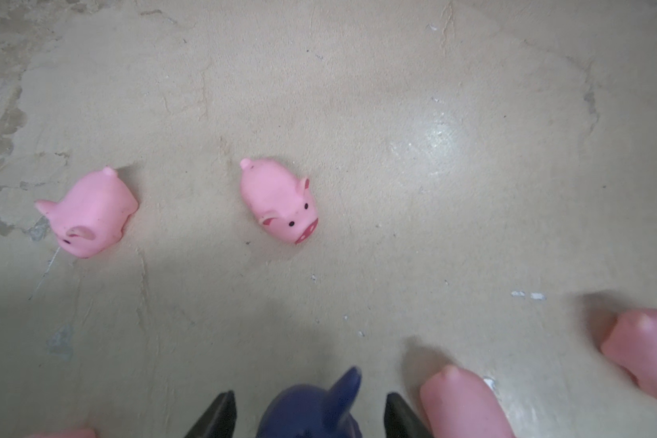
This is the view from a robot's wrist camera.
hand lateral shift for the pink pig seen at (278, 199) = left 0.6 inches
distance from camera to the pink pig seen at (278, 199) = 5.2 inches
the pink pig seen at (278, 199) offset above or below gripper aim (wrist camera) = up 1.6 inches
